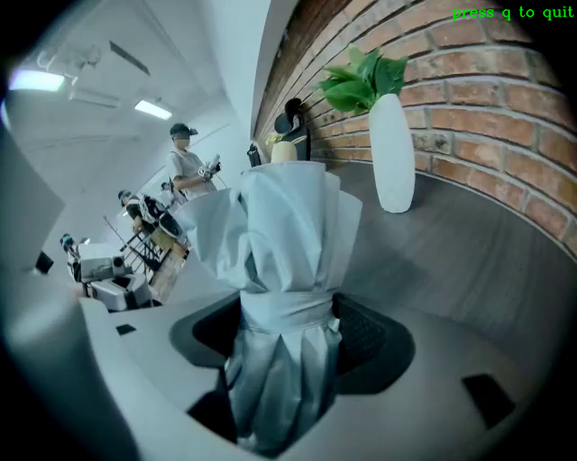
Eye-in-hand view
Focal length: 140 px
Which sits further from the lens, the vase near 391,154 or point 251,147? Point 251,147.
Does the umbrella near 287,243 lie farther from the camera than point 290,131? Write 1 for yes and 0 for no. 0
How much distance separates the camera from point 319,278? 7.2 cm.
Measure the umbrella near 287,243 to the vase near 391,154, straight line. 24.5 cm.
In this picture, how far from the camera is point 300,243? 7.0 cm.
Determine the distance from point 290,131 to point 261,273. 88.2 cm.
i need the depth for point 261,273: 6.7 cm.
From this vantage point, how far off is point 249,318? 7.0 cm.
